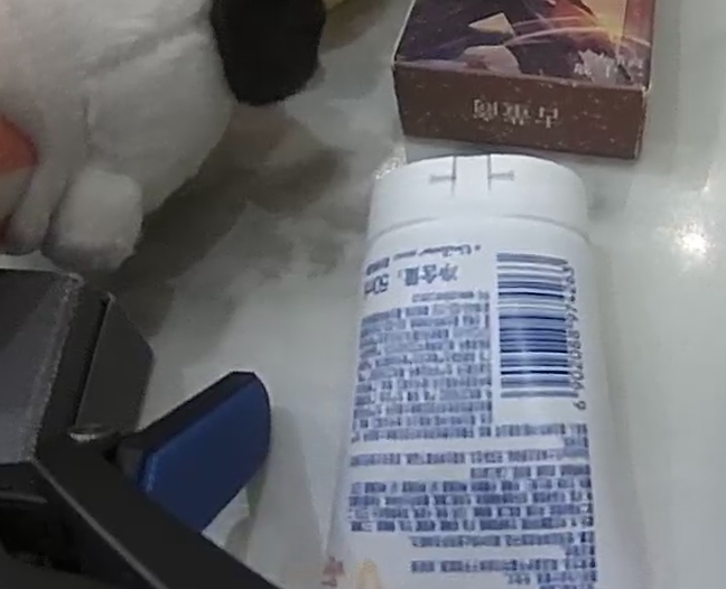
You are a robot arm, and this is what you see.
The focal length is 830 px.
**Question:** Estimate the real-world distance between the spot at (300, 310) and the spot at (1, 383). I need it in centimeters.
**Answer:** 6.1cm

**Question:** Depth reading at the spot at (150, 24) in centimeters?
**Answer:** 13.4cm

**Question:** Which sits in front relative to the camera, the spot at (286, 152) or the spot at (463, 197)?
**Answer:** the spot at (463, 197)

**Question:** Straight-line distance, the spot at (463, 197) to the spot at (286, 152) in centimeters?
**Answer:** 5.2cm

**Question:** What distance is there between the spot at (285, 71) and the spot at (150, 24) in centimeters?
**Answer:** 2.8cm

